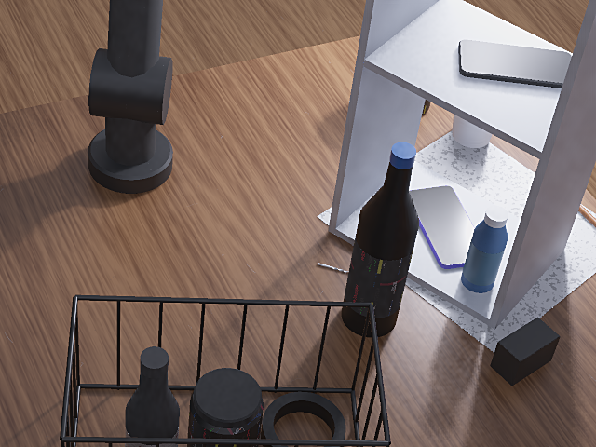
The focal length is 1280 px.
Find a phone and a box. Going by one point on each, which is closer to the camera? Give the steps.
Phone: at (443, 224), depth ≈ 184.2 cm
Box: at (524, 351), depth ≈ 164.5 cm
Compare the depths: 164.5 < 184.2
Closer to the camera: box
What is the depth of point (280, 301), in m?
1.502
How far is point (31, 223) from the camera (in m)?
1.790
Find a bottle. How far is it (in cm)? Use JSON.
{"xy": [152, 401], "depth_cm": 137.6}
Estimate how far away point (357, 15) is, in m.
3.679
